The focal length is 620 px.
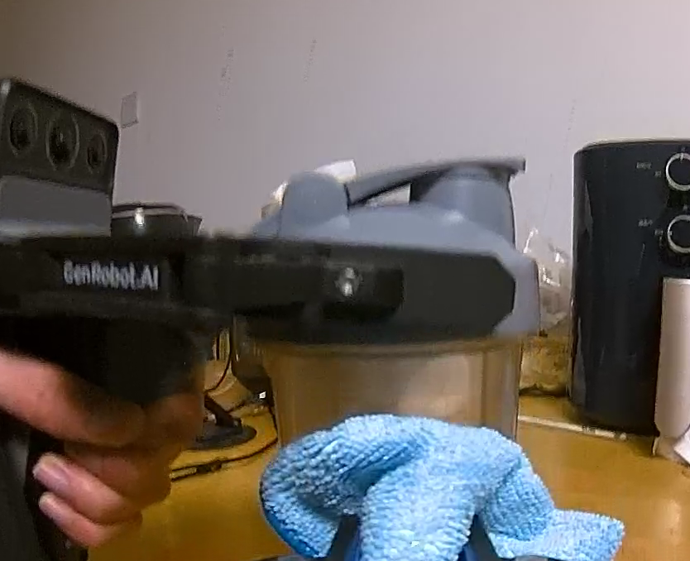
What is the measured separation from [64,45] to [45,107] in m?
2.12

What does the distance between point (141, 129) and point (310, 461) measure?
1.71 meters

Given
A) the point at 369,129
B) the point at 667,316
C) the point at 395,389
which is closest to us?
the point at 395,389

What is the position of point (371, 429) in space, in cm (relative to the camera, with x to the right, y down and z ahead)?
(0.5, 3.0, 12.4)

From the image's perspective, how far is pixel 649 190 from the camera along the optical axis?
0.51 m

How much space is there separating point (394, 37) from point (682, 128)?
58.2cm

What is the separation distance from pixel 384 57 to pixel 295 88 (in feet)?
0.75

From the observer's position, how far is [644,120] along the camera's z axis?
904 mm

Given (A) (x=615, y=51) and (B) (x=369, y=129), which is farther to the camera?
(B) (x=369, y=129)

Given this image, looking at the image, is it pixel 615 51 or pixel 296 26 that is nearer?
pixel 615 51

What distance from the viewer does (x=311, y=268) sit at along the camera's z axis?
0.13 metres

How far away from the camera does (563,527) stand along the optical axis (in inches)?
5.07

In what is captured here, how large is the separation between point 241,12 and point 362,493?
1.50m

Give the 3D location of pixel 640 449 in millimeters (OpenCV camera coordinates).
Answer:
(264, 145, 488)

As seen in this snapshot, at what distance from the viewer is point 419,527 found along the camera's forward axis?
105 millimetres

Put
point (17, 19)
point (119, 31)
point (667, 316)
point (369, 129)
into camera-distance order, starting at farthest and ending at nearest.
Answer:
point (17, 19), point (119, 31), point (369, 129), point (667, 316)

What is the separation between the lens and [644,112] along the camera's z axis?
0.90 meters

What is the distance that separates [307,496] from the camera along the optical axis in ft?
0.41

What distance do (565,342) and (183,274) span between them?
0.79 meters

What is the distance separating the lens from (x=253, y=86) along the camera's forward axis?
1397mm

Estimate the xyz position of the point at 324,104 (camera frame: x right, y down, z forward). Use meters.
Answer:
(-0.048, -0.377, 1.277)

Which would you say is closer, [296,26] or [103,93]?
[296,26]

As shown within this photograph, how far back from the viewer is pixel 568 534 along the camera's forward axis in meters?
0.13
